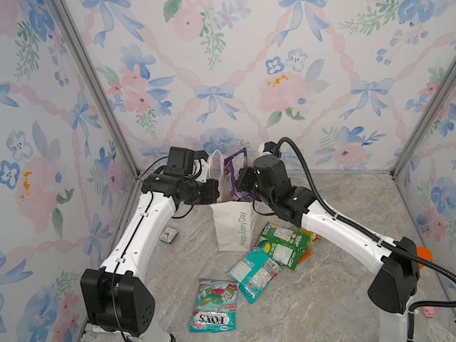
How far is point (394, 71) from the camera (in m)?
0.925
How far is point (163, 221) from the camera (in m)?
0.545
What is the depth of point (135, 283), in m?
0.429
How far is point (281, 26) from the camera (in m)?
0.829
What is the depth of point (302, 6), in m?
0.788
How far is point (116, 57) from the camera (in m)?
0.886
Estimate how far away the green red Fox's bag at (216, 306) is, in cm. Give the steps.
Actual span: about 13.4 cm
Opposite edges: (194, 305), (238, 308)
Apparent span = sqrt((238 - 194)^2 + (308 - 305)^2) = 44 px
Focal length: about 270 px
Depth = focal length * actual span / apparent span = 270 * 13.4 / 44 = 82.2 cm
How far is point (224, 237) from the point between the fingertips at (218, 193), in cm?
16.0
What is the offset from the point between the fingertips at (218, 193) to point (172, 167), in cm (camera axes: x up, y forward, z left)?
5.6, -20.3, 8.1
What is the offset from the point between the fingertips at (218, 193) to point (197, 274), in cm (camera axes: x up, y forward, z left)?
-27.1, 9.7, 8.2
